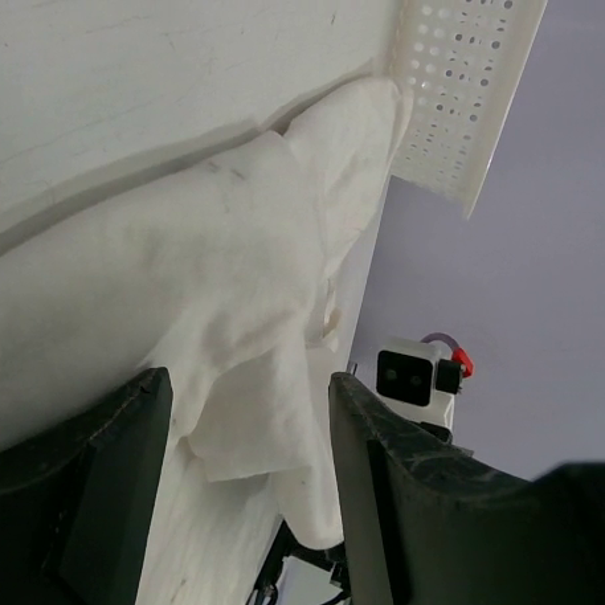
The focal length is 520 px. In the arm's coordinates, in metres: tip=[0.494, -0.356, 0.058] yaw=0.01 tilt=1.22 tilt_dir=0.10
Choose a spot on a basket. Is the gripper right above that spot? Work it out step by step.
Basket: pixel (460, 49)
Where the gripper would land: (180, 360)
Error right in the picture ~ 0.307 m
Error up in the picture ~ -0.002 m
Picture right, in the arm's axes = (cos(yaw), sin(yaw)) = (cos(0.01), sin(0.01)) = (1.000, 0.010)
Picture up, in the arm's axes = (-sin(yaw), cos(yaw)) = (-0.010, 1.000)
Move = error right * picture right + error up * picture up = 0.307 * (1.000, 0.010) + (-0.002) * (-0.010, 1.000) = (0.307, 0.001) m
Target = tip + move = (0.494, -0.356) + (0.307, 0.001) = (0.801, -0.355) m
Length of the move = sqrt(0.307**2 + 0.001**2) = 0.307 m
Lined up (within 0.02 m)? 0.307 >= 0.02, so no
